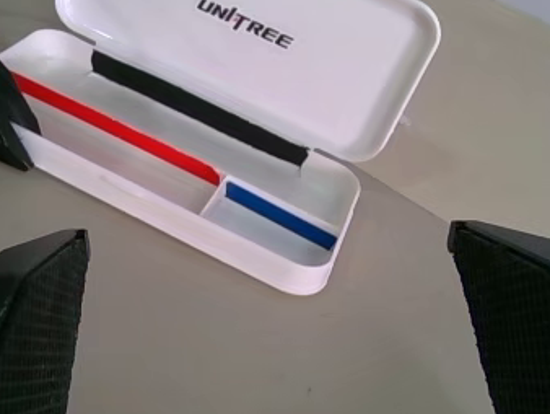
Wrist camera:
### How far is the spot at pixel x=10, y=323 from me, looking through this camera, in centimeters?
7 centimeters

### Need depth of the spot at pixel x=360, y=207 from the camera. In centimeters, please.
37 centimeters

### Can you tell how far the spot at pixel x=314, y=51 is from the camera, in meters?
0.36 meters

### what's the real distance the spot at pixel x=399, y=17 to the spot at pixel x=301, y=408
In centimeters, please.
21 centimeters

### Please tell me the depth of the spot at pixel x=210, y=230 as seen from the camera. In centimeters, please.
30 centimeters

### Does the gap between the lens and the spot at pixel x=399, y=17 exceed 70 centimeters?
No

